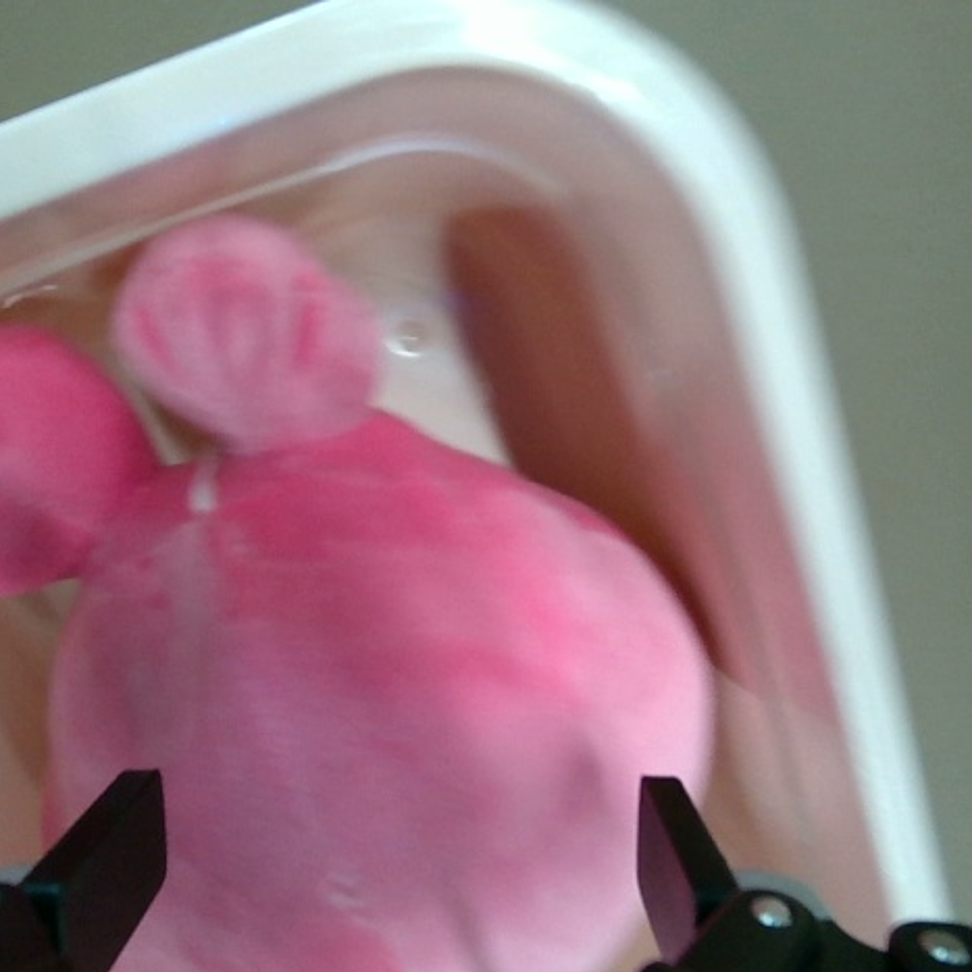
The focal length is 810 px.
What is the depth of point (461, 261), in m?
0.240
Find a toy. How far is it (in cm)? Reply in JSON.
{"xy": [400, 675], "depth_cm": 16.8}
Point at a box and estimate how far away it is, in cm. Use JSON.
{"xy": [525, 157], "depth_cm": 20.3}
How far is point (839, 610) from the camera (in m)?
0.198
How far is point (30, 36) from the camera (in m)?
0.227
